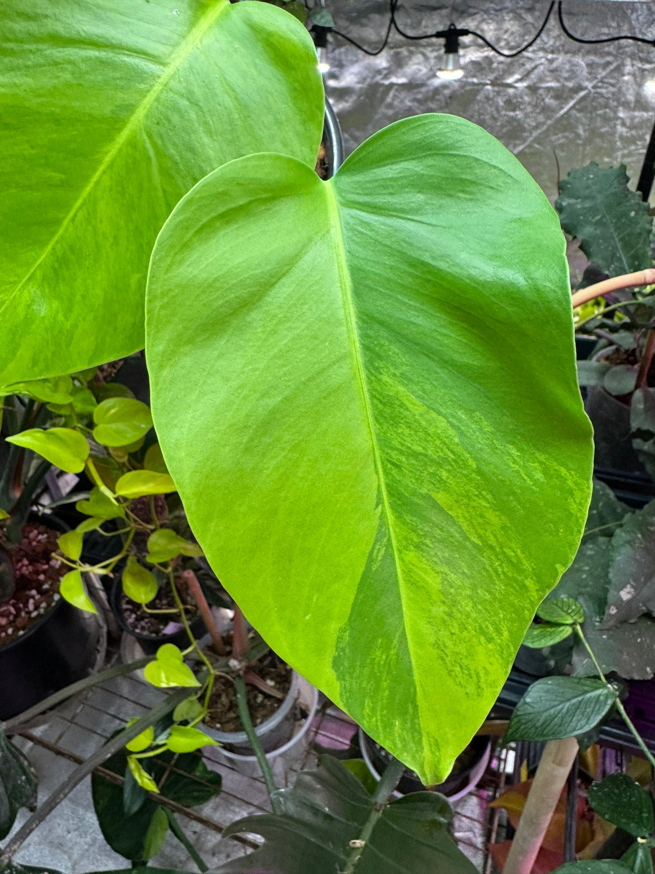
measured depth of the plant stem at [255, 742]	562 millimetres.
the leaf midrib at [366, 399] camera depth	349 millimetres.
the surface at [483, 207] depth from viewpoint	363 millimetres.
the surface at [430, 348] range from camera	356 millimetres.
straight-line distance the leaf midrib at [366, 399] to the surface at [483, 207]	103 millimetres.
depth to the surface at [29, 11]	370 millimetres.
